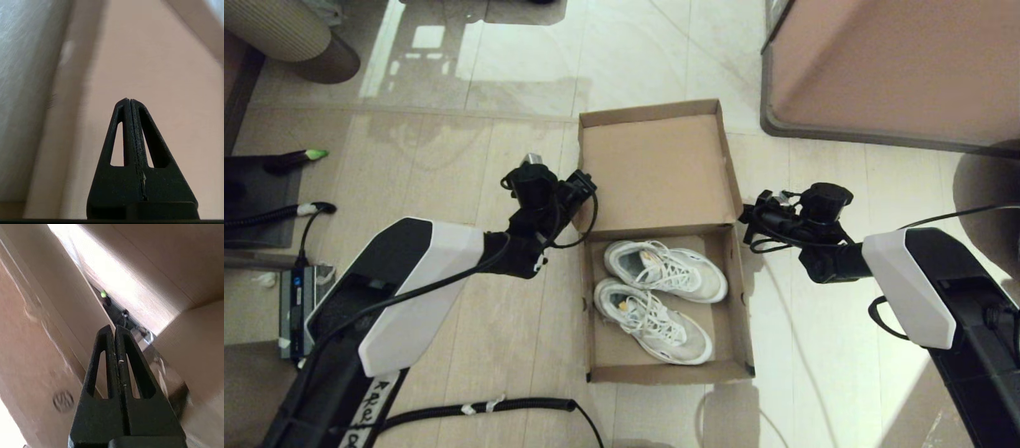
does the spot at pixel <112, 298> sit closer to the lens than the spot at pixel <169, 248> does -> No.
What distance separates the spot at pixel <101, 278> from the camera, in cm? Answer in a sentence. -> Along the camera's viewing axis, the spot at pixel <101, 278> is 81.2 cm out.
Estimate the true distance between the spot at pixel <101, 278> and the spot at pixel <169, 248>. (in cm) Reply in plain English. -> Straight-line distance, the spot at pixel <101, 278> to the spot at pixel <169, 248>: 53.6 cm.
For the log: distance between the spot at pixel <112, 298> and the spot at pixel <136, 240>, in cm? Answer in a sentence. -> The segment joining the spot at pixel <112, 298> and the spot at pixel <136, 240> has a length of 76.3 cm.
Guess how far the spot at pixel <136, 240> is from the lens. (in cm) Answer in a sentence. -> In camera coordinates, the spot at pixel <136, 240> has a depth of 34.4 cm.
